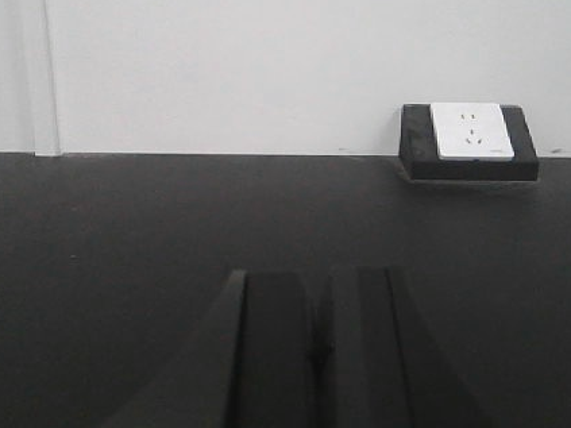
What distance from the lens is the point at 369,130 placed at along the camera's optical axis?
82.4cm

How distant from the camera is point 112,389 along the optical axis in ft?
1.371

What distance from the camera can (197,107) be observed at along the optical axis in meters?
0.812

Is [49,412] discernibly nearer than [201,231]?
Yes

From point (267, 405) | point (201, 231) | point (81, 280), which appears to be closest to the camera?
point (267, 405)

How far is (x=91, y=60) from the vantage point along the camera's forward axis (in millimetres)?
789

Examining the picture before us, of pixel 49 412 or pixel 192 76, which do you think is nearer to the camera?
pixel 49 412

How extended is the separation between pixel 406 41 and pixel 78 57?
39.1cm

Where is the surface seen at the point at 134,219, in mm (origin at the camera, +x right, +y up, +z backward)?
(-145, -5, -650)

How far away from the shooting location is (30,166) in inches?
30.75

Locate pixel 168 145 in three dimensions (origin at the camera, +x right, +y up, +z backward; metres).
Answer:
(-0.146, 0.086, -0.830)

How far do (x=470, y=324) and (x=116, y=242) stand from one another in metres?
0.312

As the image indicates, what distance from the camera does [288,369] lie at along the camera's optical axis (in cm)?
9.6

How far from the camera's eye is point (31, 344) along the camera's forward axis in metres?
0.462

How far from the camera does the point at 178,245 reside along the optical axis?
60.1cm

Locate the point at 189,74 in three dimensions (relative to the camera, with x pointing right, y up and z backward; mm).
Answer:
(-116, 168, -797)

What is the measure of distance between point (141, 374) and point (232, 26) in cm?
47.0

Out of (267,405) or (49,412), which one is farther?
(49,412)

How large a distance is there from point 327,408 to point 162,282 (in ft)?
1.517

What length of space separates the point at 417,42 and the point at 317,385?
74.1cm

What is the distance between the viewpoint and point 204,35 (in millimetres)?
779

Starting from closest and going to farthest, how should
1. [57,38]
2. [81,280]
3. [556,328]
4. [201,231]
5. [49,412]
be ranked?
[49,412], [556,328], [81,280], [201,231], [57,38]

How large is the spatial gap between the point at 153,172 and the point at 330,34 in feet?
0.865
